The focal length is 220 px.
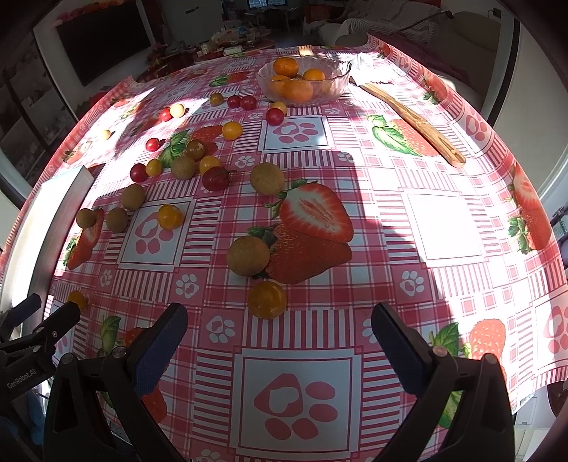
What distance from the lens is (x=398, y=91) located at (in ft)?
0.836

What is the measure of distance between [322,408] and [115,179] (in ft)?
1.082

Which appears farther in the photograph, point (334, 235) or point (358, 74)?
point (358, 74)

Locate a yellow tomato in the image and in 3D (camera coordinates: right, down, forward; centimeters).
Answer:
[267,299], at (-0.6, 3.1, 11.7)

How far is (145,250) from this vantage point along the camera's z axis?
0.534 feet

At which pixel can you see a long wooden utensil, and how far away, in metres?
[413, 122], 0.197 metres

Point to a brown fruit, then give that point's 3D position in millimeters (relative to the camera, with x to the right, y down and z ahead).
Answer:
(248, 255), at (-17, 7, 127)

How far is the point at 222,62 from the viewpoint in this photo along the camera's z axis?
434mm

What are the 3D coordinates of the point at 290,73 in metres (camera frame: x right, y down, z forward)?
(0.018, -0.235, 0.237)

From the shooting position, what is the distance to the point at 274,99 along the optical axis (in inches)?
9.20

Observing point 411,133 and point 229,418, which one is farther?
point 411,133

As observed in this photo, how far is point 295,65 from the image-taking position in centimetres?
23.1

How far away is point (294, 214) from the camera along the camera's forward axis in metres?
0.160

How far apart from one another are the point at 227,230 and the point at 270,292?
0.215 feet

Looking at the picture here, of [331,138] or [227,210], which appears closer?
[227,210]

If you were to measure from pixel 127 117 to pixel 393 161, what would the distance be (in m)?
0.534

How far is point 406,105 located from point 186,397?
40.7 centimetres

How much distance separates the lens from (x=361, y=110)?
0.226 m

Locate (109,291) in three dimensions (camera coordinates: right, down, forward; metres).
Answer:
(-0.150, 0.043, 0.148)

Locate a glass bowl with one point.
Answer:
(330, 89)

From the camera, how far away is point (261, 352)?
0.117 metres
